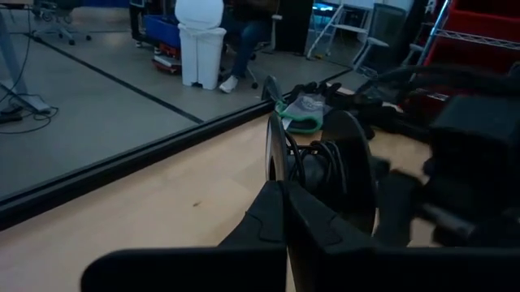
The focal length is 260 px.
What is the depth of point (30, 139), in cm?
159.7
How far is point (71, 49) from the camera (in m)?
3.295
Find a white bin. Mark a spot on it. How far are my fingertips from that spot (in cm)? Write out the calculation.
Where the fingertips would meet: at (286, 194), depth ~ 11.0 cm
White bin: at (201, 41), depth ~ 253.0 cm
Forward = object depth - fingertip depth = 253.0 - 11.0 = 242.0 cm
Right of the fingertips ~ -59.5 cm
Down from the fingertips ~ -104.8 cm
Total distance = sqrt(forward**2 + right**2 + down**2) = sqrt(242.0**2 + (-59.5)**2 + (-104.8)**2) = 270.3 cm
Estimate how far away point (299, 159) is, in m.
0.132
